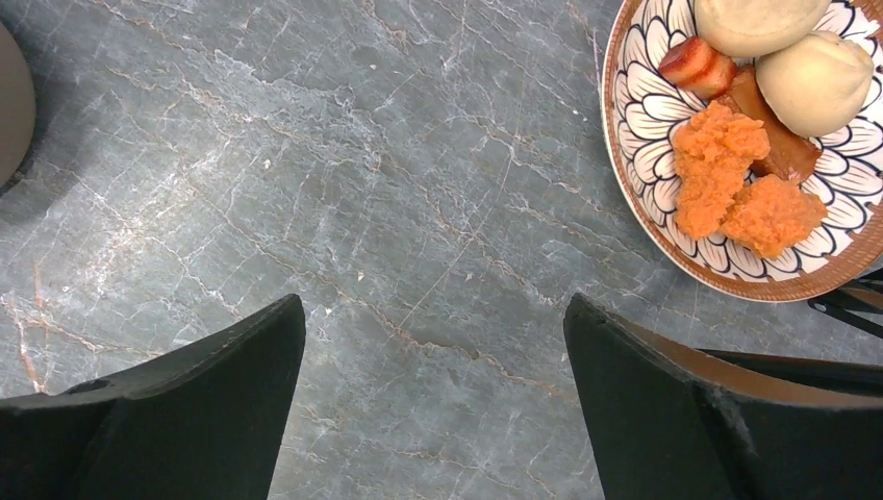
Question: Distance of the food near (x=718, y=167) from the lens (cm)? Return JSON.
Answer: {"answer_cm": 23.0}

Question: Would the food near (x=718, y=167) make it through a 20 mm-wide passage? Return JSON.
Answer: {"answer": false}

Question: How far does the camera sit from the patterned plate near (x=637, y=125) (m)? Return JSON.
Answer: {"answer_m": 0.251}

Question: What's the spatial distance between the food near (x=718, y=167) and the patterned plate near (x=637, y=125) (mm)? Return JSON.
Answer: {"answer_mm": 47}

